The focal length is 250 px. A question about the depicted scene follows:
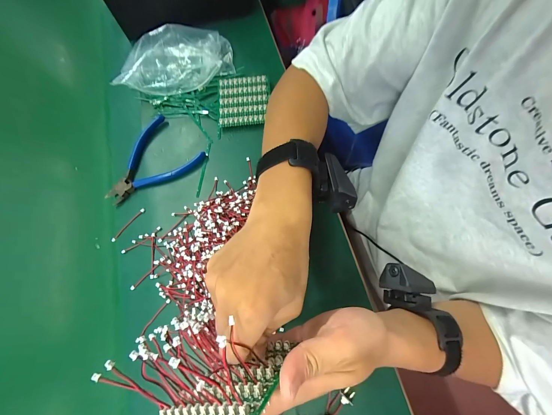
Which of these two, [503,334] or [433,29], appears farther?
[503,334]

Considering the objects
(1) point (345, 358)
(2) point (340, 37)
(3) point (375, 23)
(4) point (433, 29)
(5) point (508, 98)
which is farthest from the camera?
(2) point (340, 37)

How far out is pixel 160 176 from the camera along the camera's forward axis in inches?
14.05

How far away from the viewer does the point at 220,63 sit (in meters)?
0.390

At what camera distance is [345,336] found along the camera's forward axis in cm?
17.3

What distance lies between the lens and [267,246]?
0.618 feet

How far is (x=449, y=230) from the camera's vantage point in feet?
0.939

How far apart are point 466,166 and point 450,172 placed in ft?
0.063

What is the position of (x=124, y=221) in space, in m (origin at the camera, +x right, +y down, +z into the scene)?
(-0.213, 0.020, 0.350)

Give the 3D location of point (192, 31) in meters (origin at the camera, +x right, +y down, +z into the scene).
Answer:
(-0.134, -0.281, 0.399)

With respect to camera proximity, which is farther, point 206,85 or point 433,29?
point 206,85

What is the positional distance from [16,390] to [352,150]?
46.03 inches

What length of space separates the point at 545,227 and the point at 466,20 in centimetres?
17.2

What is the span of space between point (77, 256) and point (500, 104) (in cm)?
116.3

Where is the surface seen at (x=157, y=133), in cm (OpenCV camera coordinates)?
(-18.8, -11.7, 39.6)

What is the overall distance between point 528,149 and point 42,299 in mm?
1208

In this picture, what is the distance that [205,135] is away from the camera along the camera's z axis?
1.266 feet

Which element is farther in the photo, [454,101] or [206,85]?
[206,85]

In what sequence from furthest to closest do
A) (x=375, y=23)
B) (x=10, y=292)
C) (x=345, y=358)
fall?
(x=10, y=292) > (x=375, y=23) > (x=345, y=358)

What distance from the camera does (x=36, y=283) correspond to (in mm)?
824

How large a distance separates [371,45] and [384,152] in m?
0.143

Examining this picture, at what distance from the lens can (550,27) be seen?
0.522ft

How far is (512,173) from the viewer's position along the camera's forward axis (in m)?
0.197
